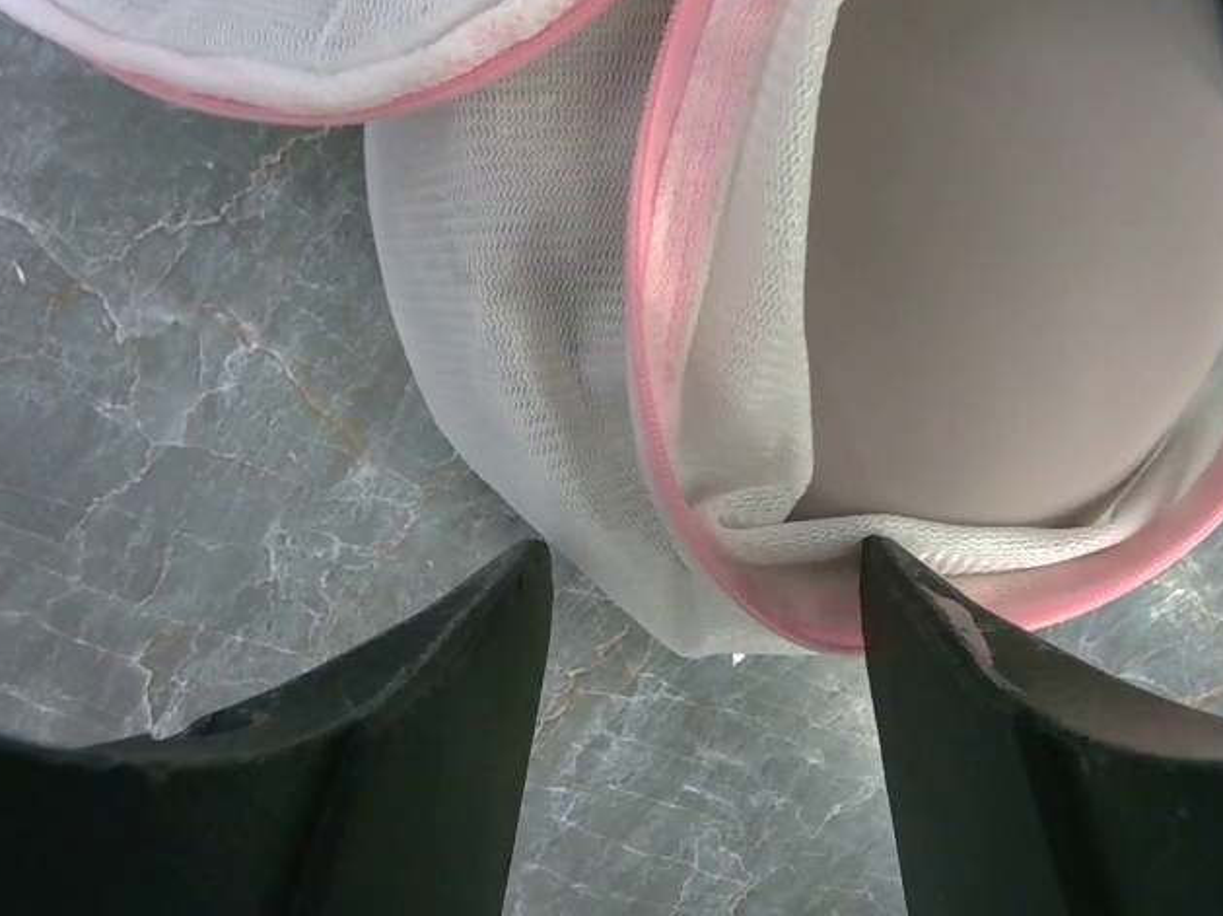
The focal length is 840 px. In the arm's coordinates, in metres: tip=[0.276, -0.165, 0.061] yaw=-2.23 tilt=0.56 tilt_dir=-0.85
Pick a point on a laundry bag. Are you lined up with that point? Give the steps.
Laundry bag: pixel (520, 333)
Going straight down, the gripper lands at: (702, 556)
Offset right in the picture ≈ -0.028 m
Offset up in the picture ≈ 0.041 m
Picture right, in the arm's axes = (cos(yaw), sin(yaw)) = (cos(-2.23), sin(-2.23)) = (-0.612, -0.790)
Picture up, in the arm's axes = (-sin(yaw), cos(yaw)) = (0.790, -0.612)
Move = offset right · picture right + offset up · picture up = -0.028 · (-0.612, -0.790) + 0.041 · (0.790, -0.612) = (0.050, -0.003) m
Target = tip + move = (0.276, -0.165) + (0.050, -0.003) = (0.326, -0.168) m
Length of the move = √(0.050² + (-0.003)²) = 0.050 m
Lined up (within 0.02 m)? 0.050 ≥ 0.02, so no
